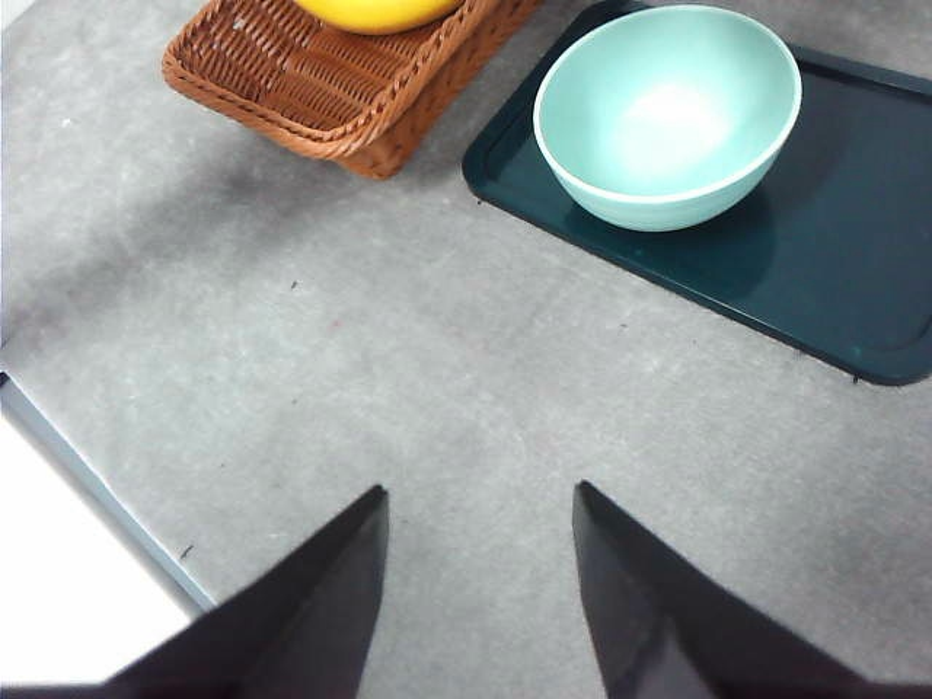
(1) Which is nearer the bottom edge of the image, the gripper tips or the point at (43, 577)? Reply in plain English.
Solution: The point at (43, 577) is nearer the bottom of the image than the gripper tips.
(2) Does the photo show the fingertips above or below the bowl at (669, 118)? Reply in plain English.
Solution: The fingertips appear below the bowl at (669, 118) in the photo.
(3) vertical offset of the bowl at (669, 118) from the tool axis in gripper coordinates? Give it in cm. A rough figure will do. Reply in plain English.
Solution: Go 6 cm up.
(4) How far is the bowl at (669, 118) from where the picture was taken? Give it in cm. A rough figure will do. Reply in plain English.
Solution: Its depth is about 36 cm.
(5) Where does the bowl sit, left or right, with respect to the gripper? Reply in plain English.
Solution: Right.
